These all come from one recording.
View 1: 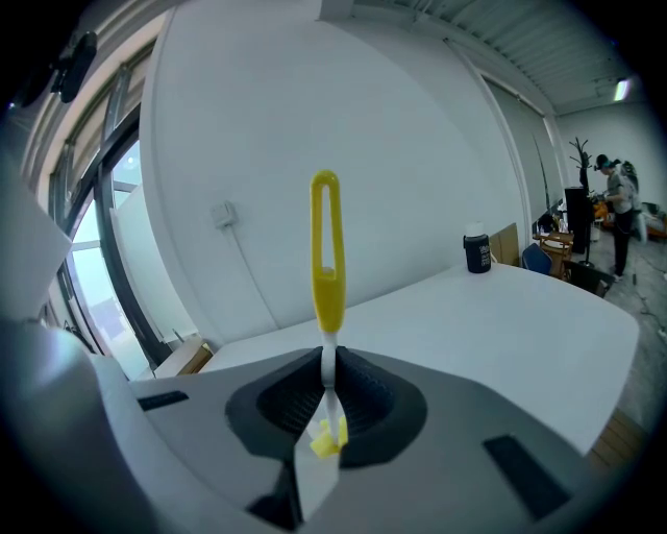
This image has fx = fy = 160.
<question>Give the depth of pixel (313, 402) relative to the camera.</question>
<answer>8.7 cm</answer>
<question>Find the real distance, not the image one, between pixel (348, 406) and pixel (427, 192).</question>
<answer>74.2 cm</answer>
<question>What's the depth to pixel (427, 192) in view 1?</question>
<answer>56.3 cm</answer>
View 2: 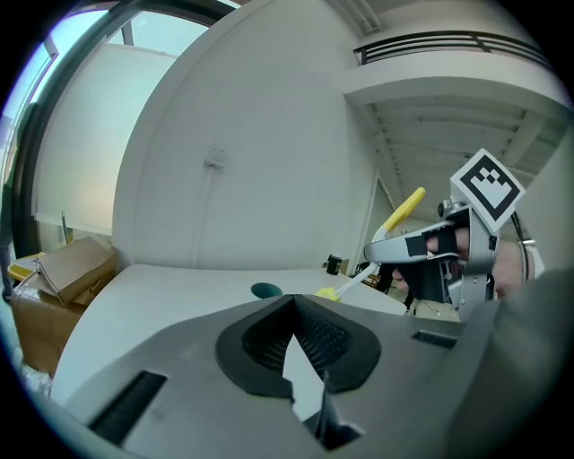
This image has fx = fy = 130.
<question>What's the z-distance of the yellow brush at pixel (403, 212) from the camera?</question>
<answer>14.5 cm</answer>
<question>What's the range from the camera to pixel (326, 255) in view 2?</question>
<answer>118.9 cm</answer>
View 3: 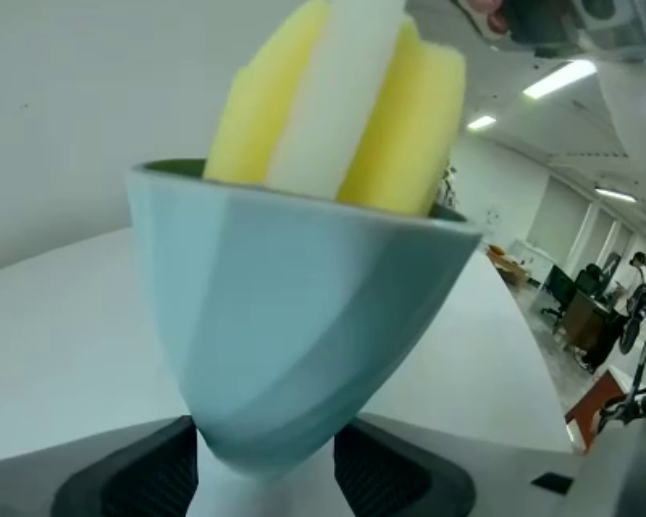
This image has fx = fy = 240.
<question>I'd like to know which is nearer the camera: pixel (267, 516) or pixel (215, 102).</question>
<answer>pixel (267, 516)</answer>
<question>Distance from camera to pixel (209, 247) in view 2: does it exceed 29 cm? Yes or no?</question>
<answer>yes</answer>
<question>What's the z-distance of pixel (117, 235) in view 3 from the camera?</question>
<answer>28.1 cm</answer>
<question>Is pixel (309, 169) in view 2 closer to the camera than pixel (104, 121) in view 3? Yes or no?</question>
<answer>no</answer>
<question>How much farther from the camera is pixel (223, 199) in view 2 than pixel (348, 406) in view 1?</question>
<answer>48.2 cm</answer>
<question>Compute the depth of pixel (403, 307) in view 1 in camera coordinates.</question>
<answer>43.4 cm</answer>
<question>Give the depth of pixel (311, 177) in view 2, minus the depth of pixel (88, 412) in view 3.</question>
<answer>79.8 cm</answer>
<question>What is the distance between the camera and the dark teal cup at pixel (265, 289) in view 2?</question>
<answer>33.0 cm</answer>
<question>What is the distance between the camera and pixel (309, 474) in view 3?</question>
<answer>8.8 cm</answer>
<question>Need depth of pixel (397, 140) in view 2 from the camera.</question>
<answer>148.8 cm</answer>
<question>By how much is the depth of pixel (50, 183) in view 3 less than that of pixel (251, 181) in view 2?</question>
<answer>41.4 cm</answer>
